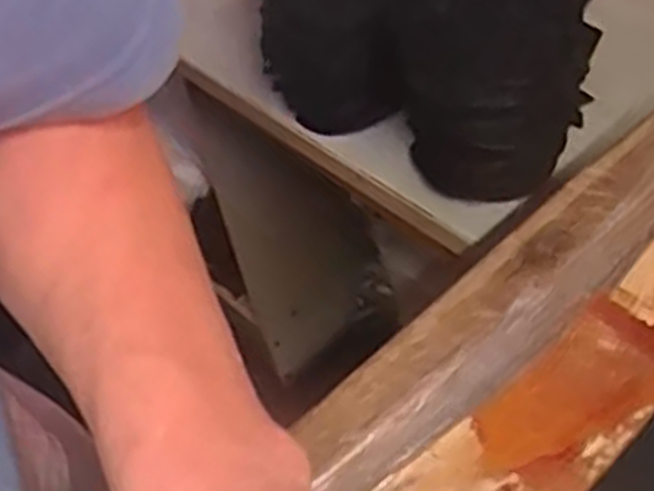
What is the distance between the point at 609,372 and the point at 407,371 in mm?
88

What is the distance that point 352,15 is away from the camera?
2.251 feet

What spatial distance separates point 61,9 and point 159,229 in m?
0.079

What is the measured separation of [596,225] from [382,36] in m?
0.293

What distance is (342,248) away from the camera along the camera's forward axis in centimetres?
137.2

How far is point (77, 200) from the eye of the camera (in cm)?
33.5

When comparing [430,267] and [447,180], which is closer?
[447,180]

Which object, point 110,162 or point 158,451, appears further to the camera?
point 110,162

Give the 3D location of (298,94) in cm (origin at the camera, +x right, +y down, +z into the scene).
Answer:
(-2.1, -11.9, 77.6)

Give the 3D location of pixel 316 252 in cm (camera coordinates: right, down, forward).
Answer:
(-1.4, 1.2, 139.6)

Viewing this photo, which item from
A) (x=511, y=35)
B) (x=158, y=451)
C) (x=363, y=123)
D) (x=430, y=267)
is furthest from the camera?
(x=430, y=267)

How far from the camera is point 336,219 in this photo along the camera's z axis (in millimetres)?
1366

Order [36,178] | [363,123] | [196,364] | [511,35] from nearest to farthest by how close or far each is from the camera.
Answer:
1. [196,364]
2. [36,178]
3. [511,35]
4. [363,123]

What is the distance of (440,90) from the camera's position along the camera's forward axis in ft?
2.104

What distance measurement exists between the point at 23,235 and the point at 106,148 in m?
0.042

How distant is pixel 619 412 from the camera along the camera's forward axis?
377 millimetres

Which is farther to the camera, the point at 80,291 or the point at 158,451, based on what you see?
the point at 80,291

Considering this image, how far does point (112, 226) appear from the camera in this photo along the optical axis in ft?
1.096

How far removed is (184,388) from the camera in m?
0.297

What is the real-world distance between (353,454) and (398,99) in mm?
361

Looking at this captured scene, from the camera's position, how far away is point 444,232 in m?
0.701

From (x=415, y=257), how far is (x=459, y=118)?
60.8 cm

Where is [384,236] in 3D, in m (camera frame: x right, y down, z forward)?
(0.078, -0.011, 1.272)
